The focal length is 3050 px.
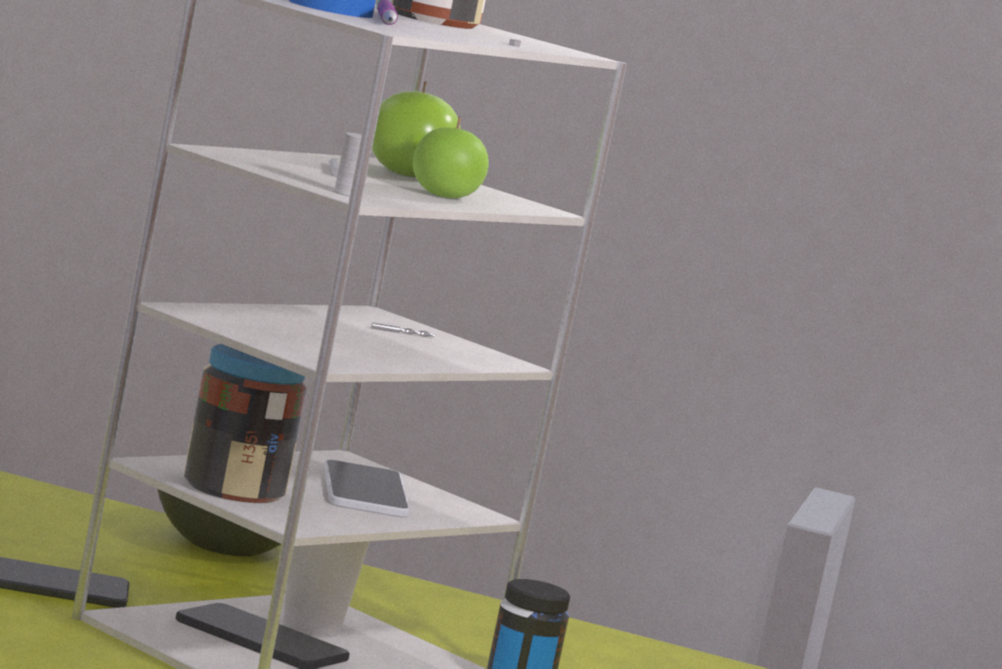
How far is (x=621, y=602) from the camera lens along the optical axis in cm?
593.6

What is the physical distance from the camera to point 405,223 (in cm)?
604.2

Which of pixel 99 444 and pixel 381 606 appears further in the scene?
pixel 99 444

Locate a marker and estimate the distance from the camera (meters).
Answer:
(387, 12), 2.500 meters

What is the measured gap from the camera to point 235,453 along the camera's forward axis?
8.356ft

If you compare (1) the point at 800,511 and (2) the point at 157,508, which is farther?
(2) the point at 157,508

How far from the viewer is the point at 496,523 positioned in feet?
8.763

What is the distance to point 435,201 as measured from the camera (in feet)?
8.378

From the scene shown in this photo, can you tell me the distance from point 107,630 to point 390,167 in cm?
46.9

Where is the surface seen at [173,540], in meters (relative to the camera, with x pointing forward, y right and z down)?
(2.966, -0.319, 0.200)

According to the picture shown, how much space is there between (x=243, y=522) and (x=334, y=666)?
0.195 m

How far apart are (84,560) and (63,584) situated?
0.286 ft

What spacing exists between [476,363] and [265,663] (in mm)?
334

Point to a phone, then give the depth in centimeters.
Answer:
[365, 488], 266.6 centimeters

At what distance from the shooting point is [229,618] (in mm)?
2684

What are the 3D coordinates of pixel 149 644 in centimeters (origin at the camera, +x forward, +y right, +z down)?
(258.8, -29.8, 26.3)

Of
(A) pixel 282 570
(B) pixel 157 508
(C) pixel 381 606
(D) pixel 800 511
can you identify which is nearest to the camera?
(A) pixel 282 570

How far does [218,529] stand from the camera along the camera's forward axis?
9.558 feet

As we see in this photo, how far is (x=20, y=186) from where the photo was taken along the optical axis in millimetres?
6365
